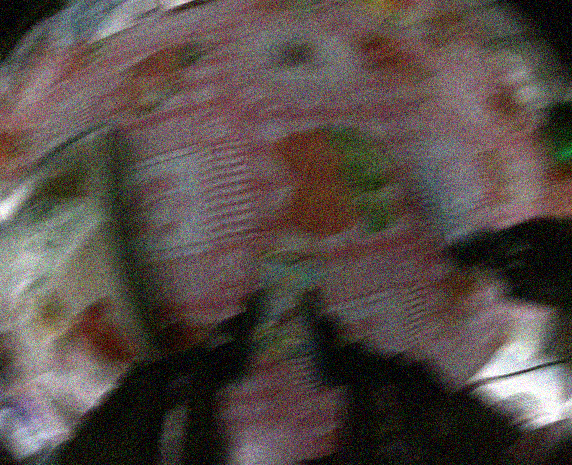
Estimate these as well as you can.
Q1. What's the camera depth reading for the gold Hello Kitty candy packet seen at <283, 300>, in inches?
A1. Around 5.0 inches.

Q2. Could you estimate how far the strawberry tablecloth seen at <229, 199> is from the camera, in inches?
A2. Around 5.5 inches.

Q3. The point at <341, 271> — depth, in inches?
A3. Around 5.8 inches.

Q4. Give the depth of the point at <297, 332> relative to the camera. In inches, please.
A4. Around 4.9 inches.

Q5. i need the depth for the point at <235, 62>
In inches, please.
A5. Around 5.4 inches.

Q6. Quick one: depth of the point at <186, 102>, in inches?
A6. Around 5.3 inches.

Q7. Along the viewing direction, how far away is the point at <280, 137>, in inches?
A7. Around 5.6 inches.

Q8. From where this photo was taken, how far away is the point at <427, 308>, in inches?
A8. Around 6.2 inches.

